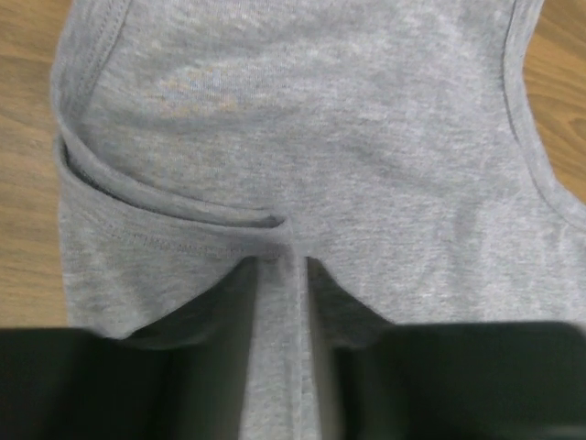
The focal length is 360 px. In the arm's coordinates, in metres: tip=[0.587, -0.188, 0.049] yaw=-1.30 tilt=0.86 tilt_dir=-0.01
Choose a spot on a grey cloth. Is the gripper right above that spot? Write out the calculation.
Grey cloth: at (354, 135)
Where the gripper would land: (270, 257)
Gap right in the image ≈ 0.041 m
Gap up in the image ≈ 0.056 m
Image right, in the arm's axes = (cos(yaw), sin(yaw)) = (cos(-1.30), sin(-1.30)) = (0.267, -0.964)
Image up, in the arm's axes = (-sin(yaw), cos(yaw)) = (0.964, 0.267)
Move = gap right * image right + gap up * image up = 0.041 * (0.267, -0.964) + 0.056 * (0.964, 0.267) = (0.065, -0.025) m
New position = tip + move = (0.587, -0.188) + (0.065, -0.025) = (0.652, -0.213) m
Distance to move = sqrt(0.065^2 + (-0.025)^2) = 0.070 m
Lined up (within 0.02 m)? 0.070 >= 0.02, so no
